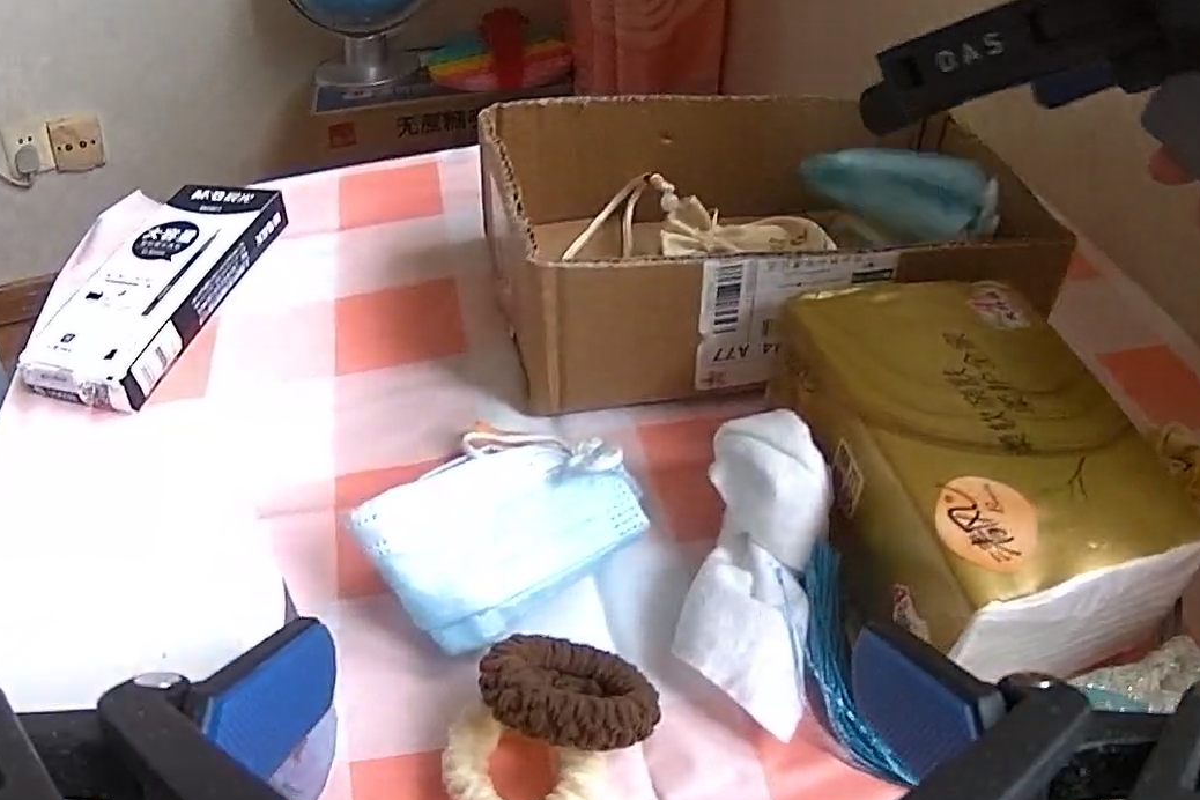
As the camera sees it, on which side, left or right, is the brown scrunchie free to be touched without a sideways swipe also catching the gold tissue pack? left
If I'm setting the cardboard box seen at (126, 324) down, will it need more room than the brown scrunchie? yes
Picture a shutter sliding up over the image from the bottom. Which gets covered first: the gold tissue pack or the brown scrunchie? the brown scrunchie
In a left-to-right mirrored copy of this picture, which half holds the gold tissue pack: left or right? left
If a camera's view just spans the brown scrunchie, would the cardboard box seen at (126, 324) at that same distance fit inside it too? no
